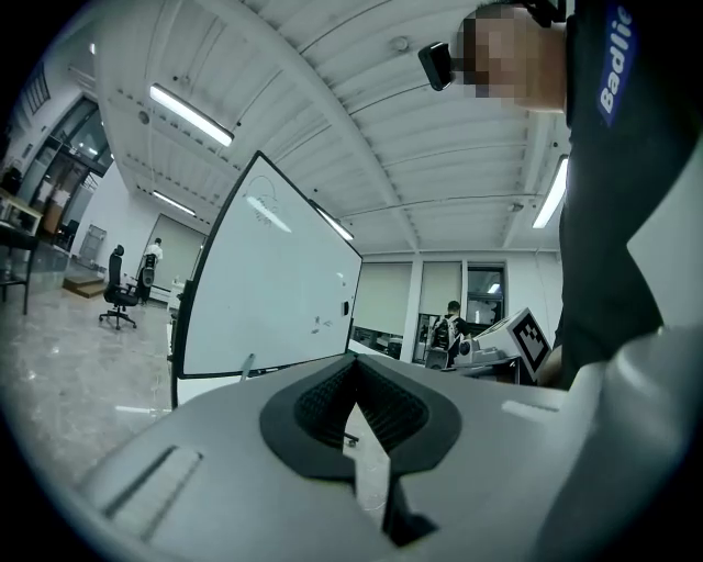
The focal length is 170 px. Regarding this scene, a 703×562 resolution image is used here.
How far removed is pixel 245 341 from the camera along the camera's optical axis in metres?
0.570

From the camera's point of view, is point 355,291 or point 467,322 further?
point 467,322

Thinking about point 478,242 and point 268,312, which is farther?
point 478,242

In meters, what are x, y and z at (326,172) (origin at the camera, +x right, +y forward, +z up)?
(-0.375, 2.013, 1.394)

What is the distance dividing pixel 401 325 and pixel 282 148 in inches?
144.39

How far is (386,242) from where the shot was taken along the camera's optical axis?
3641 millimetres

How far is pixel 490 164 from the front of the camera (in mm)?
1280

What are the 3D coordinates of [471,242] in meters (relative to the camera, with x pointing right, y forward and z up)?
(2.285, 2.813, 0.662)

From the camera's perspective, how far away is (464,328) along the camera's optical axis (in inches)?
82.06

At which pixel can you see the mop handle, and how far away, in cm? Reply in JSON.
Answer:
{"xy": [247, 366], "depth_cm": 55.6}

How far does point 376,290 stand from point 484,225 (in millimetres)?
2594

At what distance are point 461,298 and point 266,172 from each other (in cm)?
332.3

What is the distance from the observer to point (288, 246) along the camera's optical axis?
75.8 centimetres

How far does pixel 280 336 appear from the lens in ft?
2.428

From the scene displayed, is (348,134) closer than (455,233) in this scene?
Yes

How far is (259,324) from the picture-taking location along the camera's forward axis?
0.634 metres

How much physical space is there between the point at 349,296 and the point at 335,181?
1719 mm

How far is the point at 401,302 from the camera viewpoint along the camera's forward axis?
351.8 centimetres
